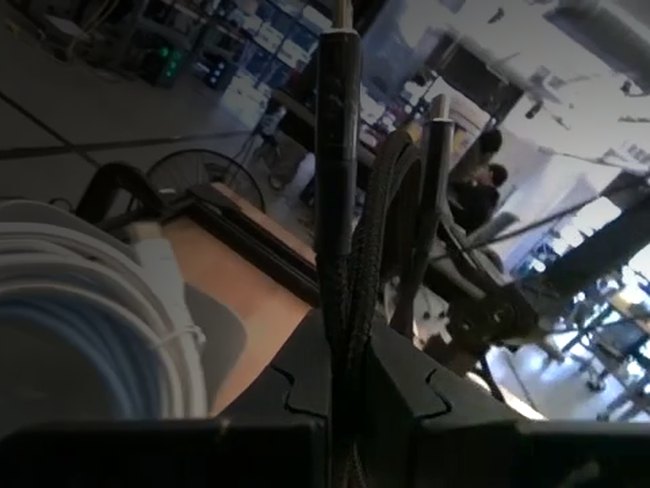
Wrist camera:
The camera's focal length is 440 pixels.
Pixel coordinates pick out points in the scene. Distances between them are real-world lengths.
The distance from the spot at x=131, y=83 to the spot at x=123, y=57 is 0.24 m.
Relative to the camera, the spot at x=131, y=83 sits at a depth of 4.21 m.
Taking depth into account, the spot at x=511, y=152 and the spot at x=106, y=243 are 4.78 m apart.
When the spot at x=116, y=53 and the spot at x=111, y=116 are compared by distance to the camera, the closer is the spot at x=111, y=116.
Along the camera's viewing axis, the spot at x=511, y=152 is 4.46 m out.
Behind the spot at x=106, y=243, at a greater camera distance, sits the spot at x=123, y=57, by 3.88 m.
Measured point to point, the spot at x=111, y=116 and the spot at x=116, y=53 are 1.20 m apart.
